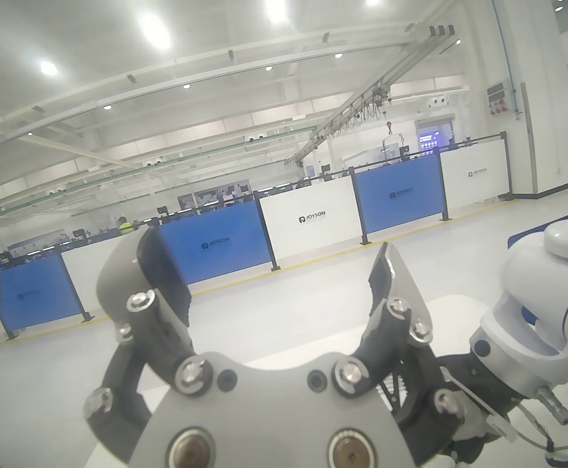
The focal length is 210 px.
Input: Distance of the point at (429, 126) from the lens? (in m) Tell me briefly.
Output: Estimated at 5.21 metres.
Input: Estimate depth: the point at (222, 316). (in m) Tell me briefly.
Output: Looks like 2.33 metres.
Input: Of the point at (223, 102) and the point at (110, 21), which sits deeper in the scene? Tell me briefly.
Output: Farther: the point at (223, 102)
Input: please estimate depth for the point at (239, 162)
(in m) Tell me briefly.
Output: About 5.89 metres.
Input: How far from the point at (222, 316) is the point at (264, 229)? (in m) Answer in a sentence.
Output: The distance is about 1.30 metres.
